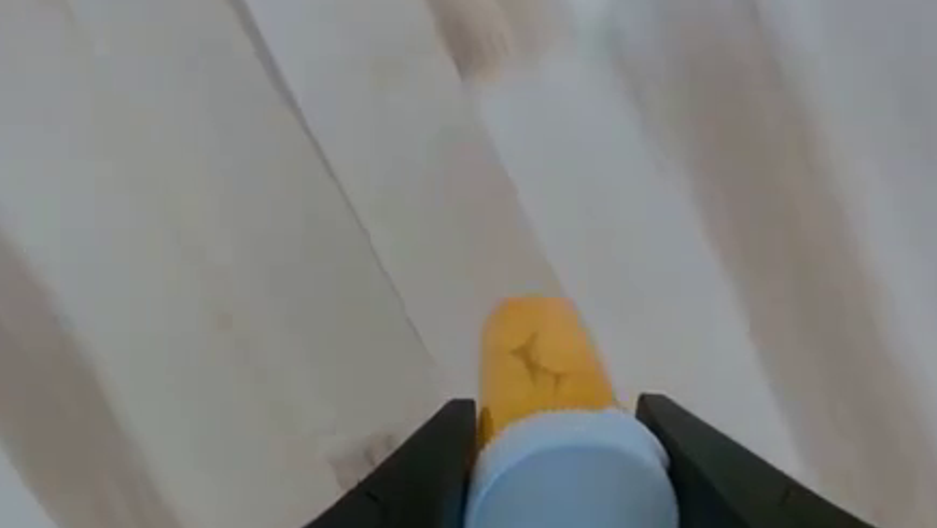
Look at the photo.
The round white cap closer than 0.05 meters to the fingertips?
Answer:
yes
